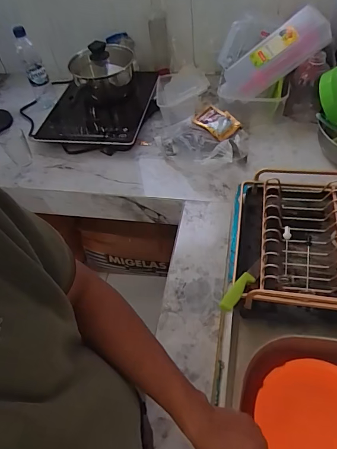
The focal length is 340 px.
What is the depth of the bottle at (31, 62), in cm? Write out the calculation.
Edge pixels: (16, 26), (49, 107)
True size ~ 24.9 cm
Apparent size = sqrt((49 - 16)**2 + (107 - 26)**2) = 87 px
Distance from the camera = focal length * true size / apparent size = 340 * 24.9 / 87 = 97.3 cm
